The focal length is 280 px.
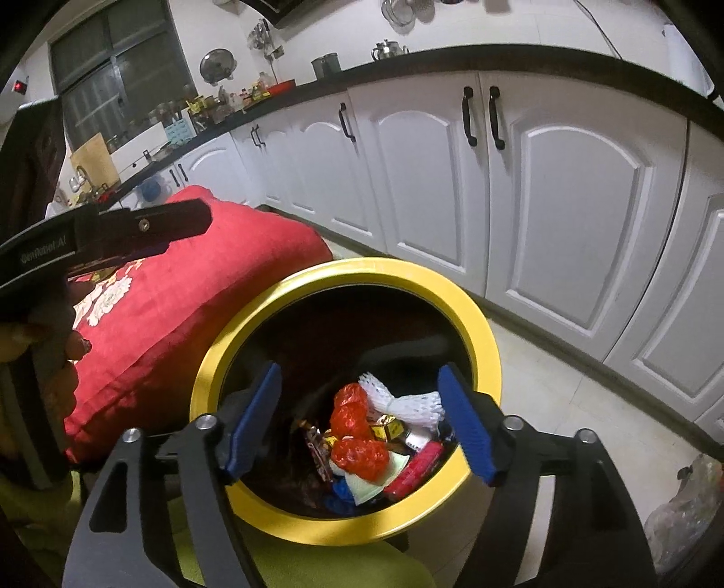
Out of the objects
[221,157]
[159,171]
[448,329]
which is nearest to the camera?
[448,329]

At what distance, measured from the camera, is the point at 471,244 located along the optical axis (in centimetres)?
65.6

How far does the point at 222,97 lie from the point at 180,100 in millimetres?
358

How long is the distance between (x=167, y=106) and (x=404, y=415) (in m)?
2.484

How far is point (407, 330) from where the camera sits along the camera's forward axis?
30.5 cm

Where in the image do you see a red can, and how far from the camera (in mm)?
(418,466), 288 mm

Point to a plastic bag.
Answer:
[679, 511]

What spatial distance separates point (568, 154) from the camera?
0.322 meters

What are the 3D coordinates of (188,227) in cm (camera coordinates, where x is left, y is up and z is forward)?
(7.9, 3.2, 10.7)

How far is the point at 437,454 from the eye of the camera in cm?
30.0

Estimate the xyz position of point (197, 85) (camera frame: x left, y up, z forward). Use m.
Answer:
(1.283, 1.672, 1.421)

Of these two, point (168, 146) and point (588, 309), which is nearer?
point (588, 309)

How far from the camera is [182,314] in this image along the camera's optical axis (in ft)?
0.783

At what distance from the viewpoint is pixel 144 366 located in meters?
0.211

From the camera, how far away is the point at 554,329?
1.873 feet

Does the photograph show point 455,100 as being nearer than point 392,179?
Yes

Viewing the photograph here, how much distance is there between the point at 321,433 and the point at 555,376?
1.923 ft

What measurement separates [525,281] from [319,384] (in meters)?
0.520

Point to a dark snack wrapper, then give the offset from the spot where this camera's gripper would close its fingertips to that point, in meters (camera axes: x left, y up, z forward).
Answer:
(316, 447), offset (0.062, -0.175, 0.217)

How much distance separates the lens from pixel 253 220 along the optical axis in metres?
0.334
